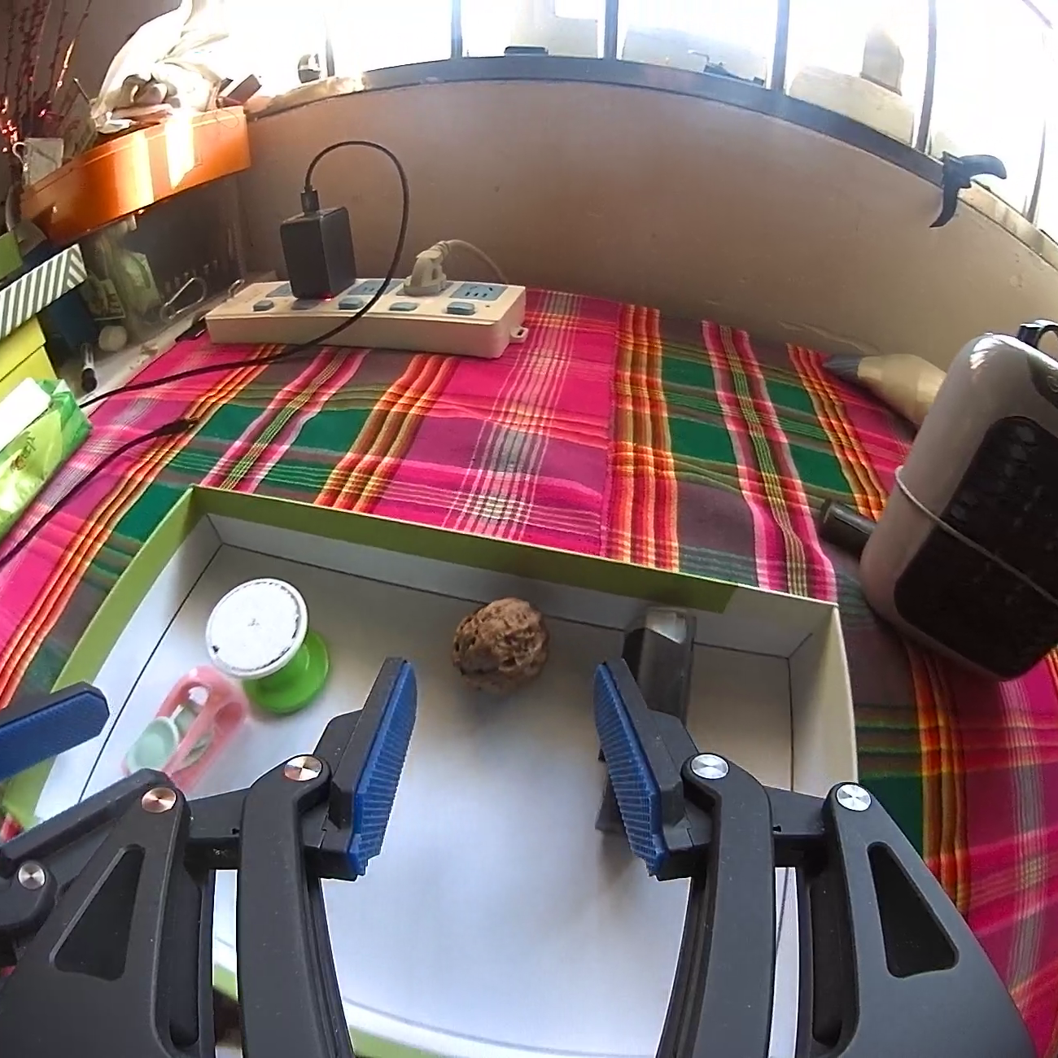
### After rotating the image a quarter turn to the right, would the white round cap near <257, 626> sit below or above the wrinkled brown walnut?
Above

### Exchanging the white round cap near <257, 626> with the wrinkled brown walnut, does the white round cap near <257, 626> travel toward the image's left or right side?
Right

